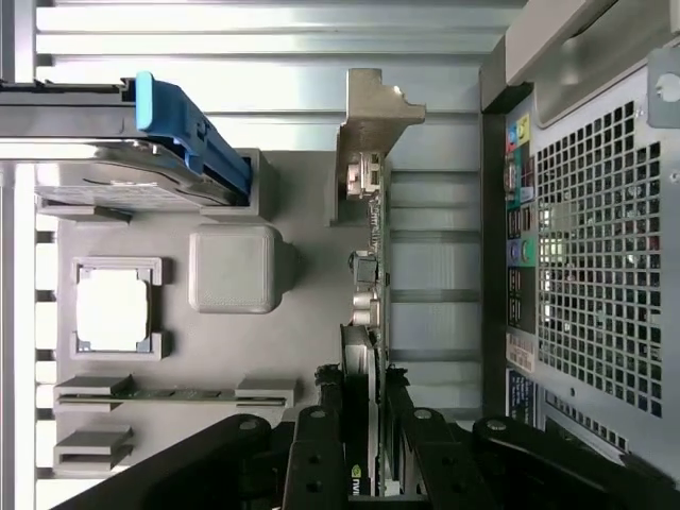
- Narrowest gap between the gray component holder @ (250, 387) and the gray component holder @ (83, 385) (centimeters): 7
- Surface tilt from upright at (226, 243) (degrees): 89
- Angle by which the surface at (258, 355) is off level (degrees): 2
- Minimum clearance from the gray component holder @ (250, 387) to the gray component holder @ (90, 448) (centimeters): 8
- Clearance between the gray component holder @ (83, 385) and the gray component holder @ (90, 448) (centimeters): 2
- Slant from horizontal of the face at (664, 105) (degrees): 4
